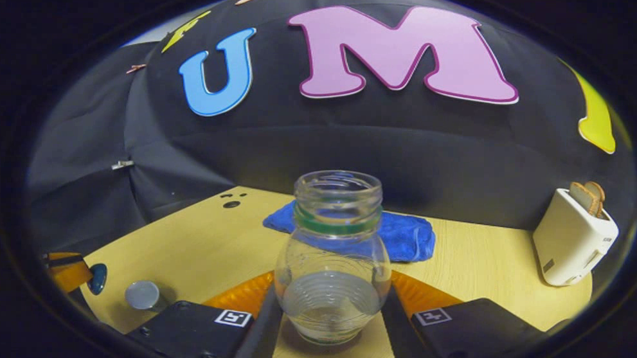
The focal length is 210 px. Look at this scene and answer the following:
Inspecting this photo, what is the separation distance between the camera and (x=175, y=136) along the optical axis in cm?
60.3

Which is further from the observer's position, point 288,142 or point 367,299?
point 288,142

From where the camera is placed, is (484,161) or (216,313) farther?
(484,161)

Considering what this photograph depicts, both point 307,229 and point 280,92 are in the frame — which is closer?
point 307,229

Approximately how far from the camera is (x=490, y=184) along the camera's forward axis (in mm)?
316

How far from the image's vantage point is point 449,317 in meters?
0.059

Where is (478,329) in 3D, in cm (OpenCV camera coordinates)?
(6.5, 6.4, 4.4)

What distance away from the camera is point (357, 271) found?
0.303 ft

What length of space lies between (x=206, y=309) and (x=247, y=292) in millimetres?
35

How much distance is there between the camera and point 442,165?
1.150 feet

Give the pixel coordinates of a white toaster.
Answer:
(573, 238)

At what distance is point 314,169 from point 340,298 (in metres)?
0.401

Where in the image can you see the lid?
[98,277]

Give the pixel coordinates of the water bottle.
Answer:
(333, 257)

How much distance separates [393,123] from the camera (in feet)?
1.172

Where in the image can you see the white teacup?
[142,295]

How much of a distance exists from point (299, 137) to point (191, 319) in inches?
16.93

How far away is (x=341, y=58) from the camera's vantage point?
0.327 meters

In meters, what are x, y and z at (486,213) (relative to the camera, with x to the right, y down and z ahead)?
(0.357, 0.064, 0.342)

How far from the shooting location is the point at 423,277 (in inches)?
9.29

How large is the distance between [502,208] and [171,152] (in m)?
0.988
